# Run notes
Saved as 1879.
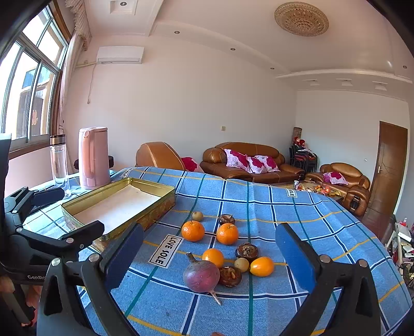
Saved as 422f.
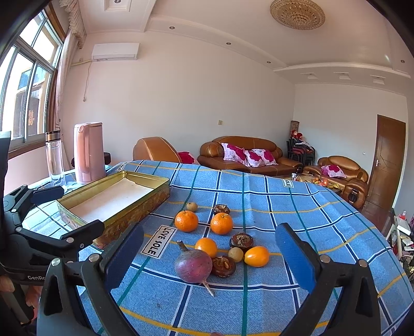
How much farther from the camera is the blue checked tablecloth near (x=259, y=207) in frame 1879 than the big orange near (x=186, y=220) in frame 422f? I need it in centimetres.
15.1 centimeters

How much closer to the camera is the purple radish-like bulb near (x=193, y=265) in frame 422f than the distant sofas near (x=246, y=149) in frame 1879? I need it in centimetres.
289.3 centimeters

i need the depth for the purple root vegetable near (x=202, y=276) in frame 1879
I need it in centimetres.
about 17.8 centimeters

